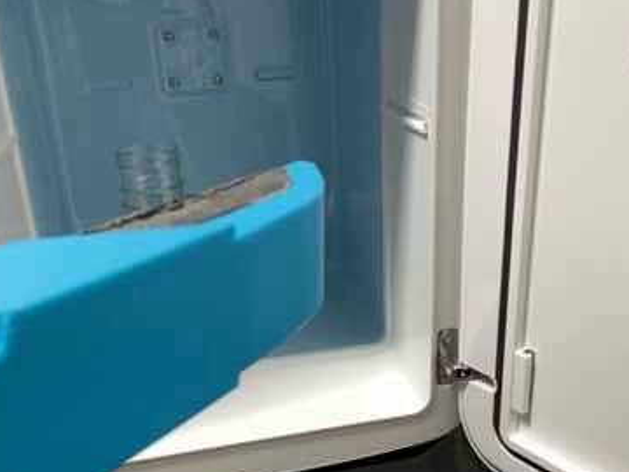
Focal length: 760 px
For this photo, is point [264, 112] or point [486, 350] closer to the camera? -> Point [486, 350]
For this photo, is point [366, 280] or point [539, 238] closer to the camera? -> Point [539, 238]
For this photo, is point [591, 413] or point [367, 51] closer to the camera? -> Point [591, 413]
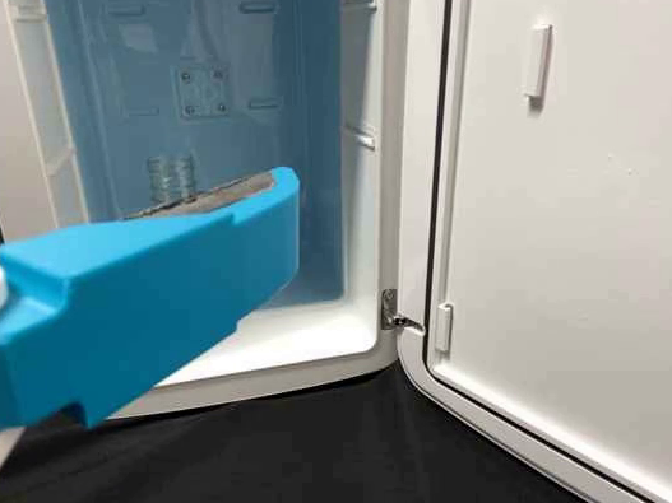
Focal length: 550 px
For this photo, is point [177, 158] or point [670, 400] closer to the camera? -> Point [670, 400]
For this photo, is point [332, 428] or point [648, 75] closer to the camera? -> Point [648, 75]
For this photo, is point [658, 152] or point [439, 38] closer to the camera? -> Point [658, 152]
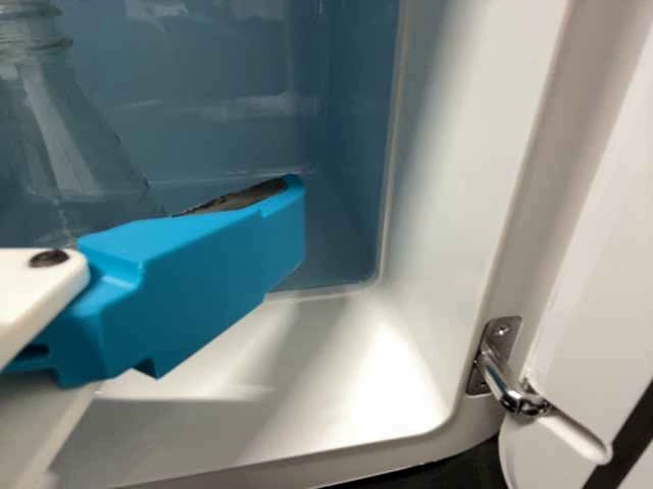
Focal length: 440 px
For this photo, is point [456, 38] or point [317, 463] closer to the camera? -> Point [456, 38]
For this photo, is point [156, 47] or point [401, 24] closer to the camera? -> Point [401, 24]
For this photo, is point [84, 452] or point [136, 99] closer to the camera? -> Point [84, 452]
